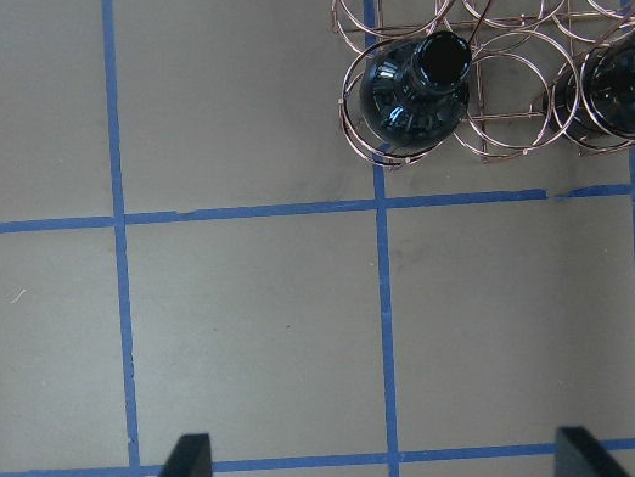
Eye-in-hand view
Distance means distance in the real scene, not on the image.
| d(the spot at pixel [472, 452], the spot at pixel [606, 215]) | 255 millimetres. |
| range the spot at pixel [506, 278] to the spot at pixel [515, 444] | 158 millimetres. |
| d(the spot at pixel [501, 172], the spot at pixel [84, 177]) | 390 millimetres. |
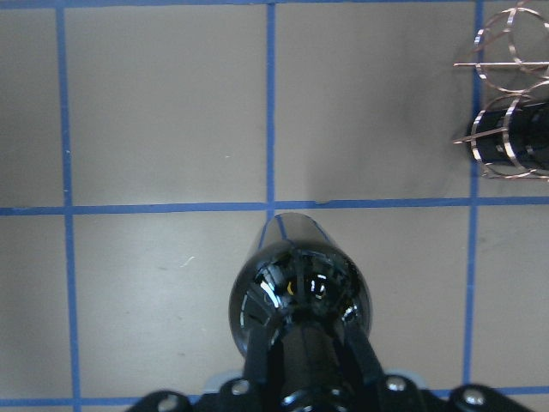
| d(the spot at pixel [19, 384], the spot at pixel [160, 91]) | 403 millimetres. |
| range the spot at pixel [274, 19] to the spot at pixel [408, 15] | 157 millimetres. |
| d(the spot at pixel [389, 269], the spot at pixel [526, 129]) | 218 millimetres. |
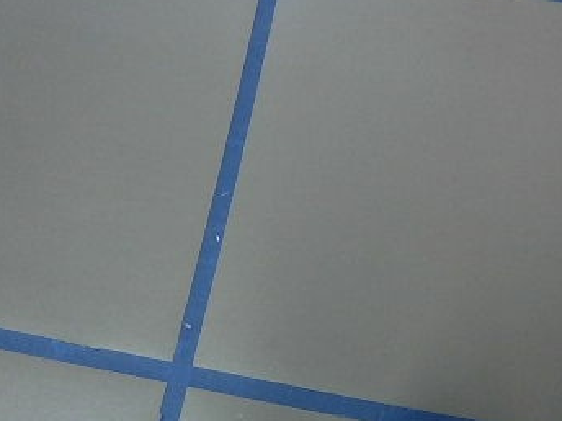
| d(the spot at pixel [102, 372], the spot at pixel [175, 25]) | 190 millimetres. |
| range the spot at pixel [388, 44] to the spot at pixel [56, 90] | 180 millimetres. |
| d(the spot at pixel [5, 180], the spot at pixel [294, 12]) | 178 millimetres. |
